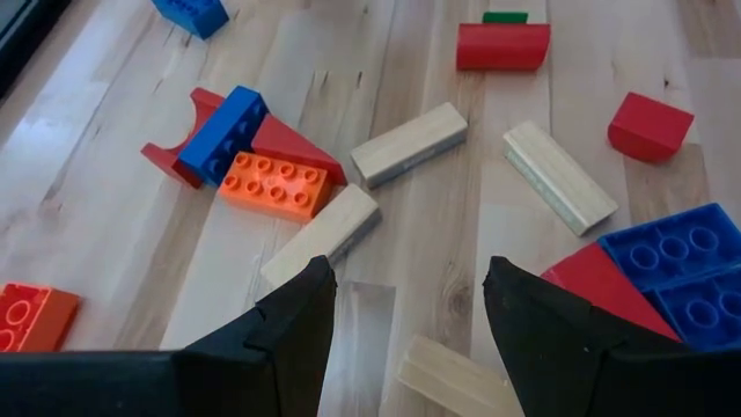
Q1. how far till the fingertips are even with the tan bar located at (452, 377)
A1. ~5.1 centimetres

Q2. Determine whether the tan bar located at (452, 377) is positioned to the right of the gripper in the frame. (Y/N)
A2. Y

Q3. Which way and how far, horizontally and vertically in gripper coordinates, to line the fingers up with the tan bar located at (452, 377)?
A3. 2.9 centimetres right, then 8.5 centimetres down

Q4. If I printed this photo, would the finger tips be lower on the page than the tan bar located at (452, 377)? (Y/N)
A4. N

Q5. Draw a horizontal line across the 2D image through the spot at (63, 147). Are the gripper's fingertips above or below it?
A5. below

